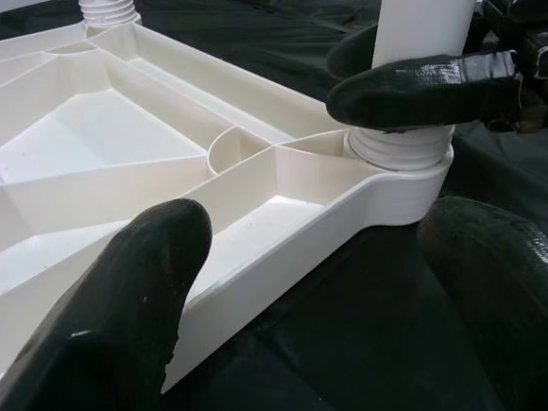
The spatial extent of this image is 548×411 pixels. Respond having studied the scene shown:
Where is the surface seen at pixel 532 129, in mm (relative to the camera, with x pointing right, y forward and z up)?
(104, 150, 30)

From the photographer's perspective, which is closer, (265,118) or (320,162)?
(320,162)

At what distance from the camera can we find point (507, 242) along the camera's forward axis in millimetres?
69

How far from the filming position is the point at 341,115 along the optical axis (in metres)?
0.164

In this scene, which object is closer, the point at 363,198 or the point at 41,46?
the point at 363,198

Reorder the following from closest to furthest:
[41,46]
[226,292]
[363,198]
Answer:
1. [226,292]
2. [363,198]
3. [41,46]

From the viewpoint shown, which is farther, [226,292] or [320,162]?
[320,162]

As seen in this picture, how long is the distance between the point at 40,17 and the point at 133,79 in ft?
0.730

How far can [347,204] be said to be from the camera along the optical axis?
16.5cm

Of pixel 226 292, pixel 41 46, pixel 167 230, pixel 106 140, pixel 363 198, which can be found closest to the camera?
pixel 167 230

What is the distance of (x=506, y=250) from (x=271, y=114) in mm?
201

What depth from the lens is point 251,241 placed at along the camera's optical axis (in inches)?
6.99

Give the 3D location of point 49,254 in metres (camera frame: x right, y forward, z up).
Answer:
(-0.105, 0.181, -0.023)

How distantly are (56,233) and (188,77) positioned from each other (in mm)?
163

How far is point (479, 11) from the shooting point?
0.161m

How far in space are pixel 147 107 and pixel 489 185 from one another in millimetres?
232

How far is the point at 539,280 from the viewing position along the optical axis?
0.062 metres

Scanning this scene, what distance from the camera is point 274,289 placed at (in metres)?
0.155

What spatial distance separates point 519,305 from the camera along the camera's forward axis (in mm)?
65

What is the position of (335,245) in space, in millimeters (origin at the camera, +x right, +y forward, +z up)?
(29, 179, -19)

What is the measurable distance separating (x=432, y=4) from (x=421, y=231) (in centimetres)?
9.3

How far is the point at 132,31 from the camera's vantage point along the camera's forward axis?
34.1cm
